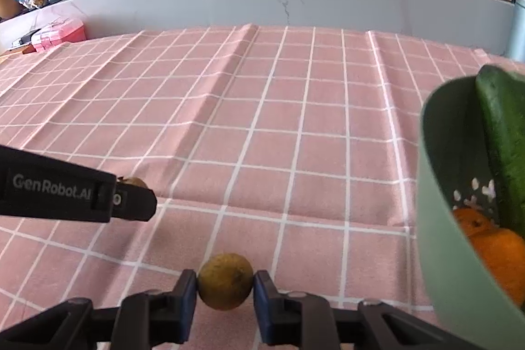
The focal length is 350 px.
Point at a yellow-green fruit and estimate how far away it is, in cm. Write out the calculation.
Position in the image: (227, 276)
Edges: (225, 254), (225, 310)
Apparent size = 310 − 254 = 56 px
Actual size ≈ 2.3 cm
Depth = focal length × actual size ÷ apparent size = 350 × 2.3 ÷ 56 = 14.4 cm
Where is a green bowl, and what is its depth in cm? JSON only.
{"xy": [472, 307], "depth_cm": 9.0}
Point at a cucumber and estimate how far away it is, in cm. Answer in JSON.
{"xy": [492, 89], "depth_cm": 14.0}
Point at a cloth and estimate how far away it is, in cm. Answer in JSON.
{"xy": [273, 143], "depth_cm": 25.9}
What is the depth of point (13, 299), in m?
0.187
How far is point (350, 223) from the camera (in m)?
0.197
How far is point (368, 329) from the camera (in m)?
0.076
